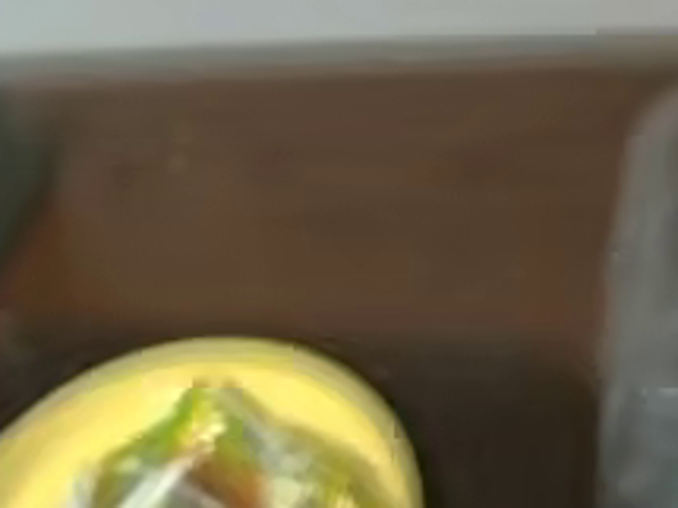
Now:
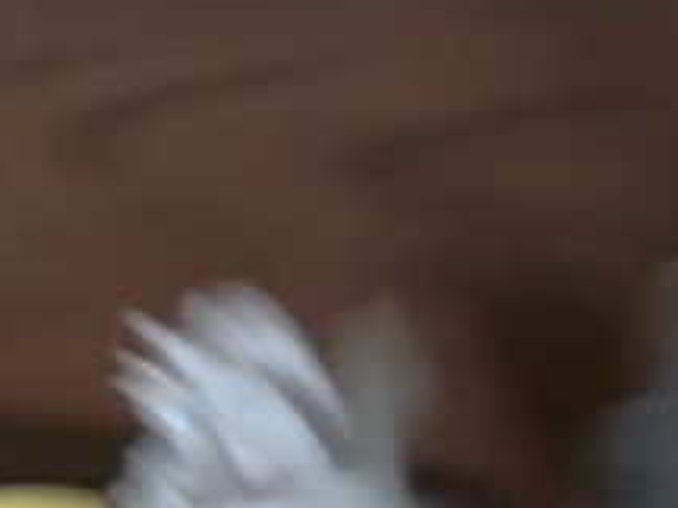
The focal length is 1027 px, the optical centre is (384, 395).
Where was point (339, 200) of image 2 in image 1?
[444, 184]
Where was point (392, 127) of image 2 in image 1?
[483, 141]
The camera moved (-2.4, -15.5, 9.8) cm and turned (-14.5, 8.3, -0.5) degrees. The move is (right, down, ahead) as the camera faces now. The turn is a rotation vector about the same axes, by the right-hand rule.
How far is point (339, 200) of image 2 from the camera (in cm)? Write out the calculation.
Same point in image 1: (444, 184)
Lens distortion: small
Corrected for the turn = (444, 184) rotated by (14.5, -8.3, 0.5) degrees = (296, -110)
Parallax in y = -110 - 200 = -310 px
Pixels from centre = -110 - 395 = -505 px
Depth = (focal length · move down - pixels from centre · move ahead) / parallax = (1027 · (-15.5) - (-505) · 9.8) / (-310) = (-15918.5 - (-4949)) / (-310) = -10969.5 / (-310) = 35.4 cm
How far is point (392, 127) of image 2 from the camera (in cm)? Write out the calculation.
Same point in image 1: (483, 141)
Lens distortion: small
Corrected for the turn = (483, 141) rotated by (14.5, -8.3, 0.5) degrees = (339, -158)
Parallax in y = -158 - 127 = -285 px
Pixels from centre = -158 - 395 = -553 px
Depth = (focal length · move down - pixels from centre · move ahead) / parallax = (1027 · (-15.5) - (-553) · 9.8) / (-285) = (-15918.5 - (-5419.4)) / (-285) = -10499.1 / (-285) = 36.8 cm
